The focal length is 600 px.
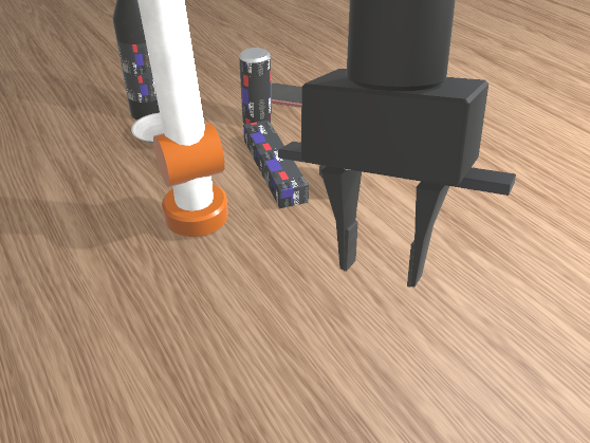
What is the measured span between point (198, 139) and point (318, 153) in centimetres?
46.3

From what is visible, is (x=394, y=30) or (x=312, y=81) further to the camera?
(x=312, y=81)

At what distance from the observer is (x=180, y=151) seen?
0.768m

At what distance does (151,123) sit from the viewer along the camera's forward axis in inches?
42.15

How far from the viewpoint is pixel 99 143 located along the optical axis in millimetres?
1033

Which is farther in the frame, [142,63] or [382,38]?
[142,63]

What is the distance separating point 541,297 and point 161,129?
0.671 meters

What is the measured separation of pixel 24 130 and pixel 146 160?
26.4 centimetres

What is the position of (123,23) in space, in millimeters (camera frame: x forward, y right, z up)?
(973, -286, 329)

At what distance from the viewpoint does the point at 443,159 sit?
0.310 meters

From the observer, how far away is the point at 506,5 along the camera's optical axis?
151.4cm

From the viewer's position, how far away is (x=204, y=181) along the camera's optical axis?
81.4 centimetres

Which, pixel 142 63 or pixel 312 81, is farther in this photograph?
pixel 142 63

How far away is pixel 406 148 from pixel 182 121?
491mm

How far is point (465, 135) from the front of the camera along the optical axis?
0.303 m

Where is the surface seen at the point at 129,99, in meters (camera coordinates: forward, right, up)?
(1.077, -0.304, 0.224)

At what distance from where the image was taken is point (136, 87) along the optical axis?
1.046m
